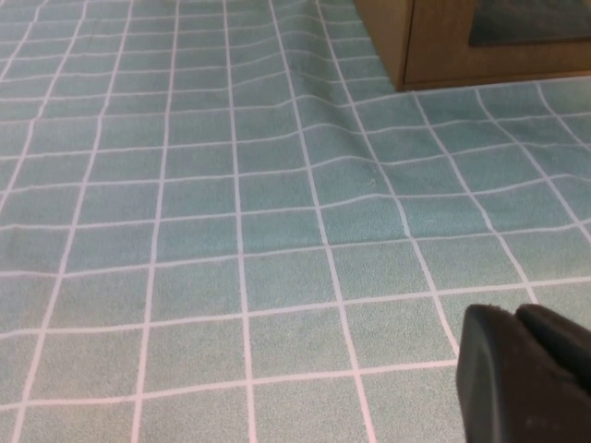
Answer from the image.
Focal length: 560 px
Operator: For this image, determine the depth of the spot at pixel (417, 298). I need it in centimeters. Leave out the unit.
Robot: 27.7
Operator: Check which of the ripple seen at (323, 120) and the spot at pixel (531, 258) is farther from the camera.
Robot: ripple seen at (323, 120)
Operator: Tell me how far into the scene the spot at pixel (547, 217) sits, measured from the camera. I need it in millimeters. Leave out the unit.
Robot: 316
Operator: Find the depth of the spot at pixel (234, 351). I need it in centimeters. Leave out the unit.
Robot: 25.8
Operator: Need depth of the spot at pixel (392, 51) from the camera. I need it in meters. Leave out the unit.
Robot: 0.427
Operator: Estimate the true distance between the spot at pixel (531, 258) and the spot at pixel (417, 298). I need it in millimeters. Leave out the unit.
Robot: 67
